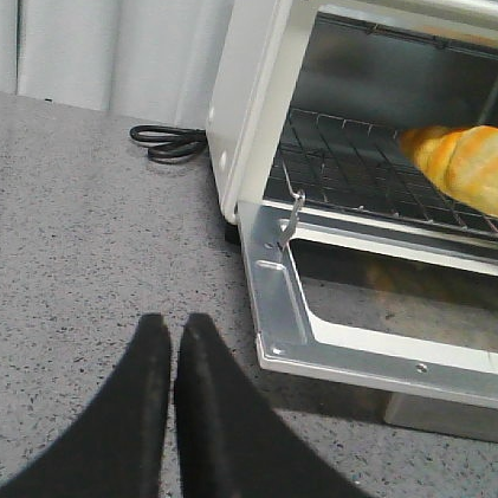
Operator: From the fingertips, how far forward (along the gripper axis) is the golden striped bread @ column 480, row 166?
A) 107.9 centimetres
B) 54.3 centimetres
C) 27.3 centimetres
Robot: C
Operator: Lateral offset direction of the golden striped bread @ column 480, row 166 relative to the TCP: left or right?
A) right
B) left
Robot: A
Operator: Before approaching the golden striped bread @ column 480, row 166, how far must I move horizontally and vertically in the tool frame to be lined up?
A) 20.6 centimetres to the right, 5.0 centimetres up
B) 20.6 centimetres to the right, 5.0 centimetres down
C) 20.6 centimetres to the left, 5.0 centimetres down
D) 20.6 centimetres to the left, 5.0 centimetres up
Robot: B
